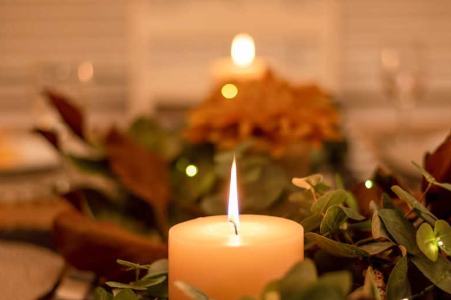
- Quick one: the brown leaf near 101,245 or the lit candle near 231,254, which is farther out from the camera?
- the brown leaf
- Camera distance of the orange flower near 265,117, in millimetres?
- 968 millimetres
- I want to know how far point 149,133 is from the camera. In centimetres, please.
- 109.5 centimetres
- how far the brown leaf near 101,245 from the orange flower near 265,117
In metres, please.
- 0.234 metres
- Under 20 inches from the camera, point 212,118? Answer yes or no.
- no
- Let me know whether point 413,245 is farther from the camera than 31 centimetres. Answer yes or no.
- yes
